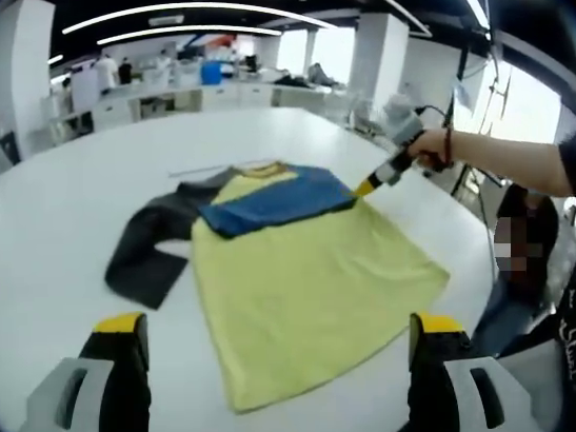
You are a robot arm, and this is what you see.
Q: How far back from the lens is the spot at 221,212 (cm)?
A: Depth: 35.0 cm.
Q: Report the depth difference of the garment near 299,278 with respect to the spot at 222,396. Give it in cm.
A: My estimate is 12.7 cm.
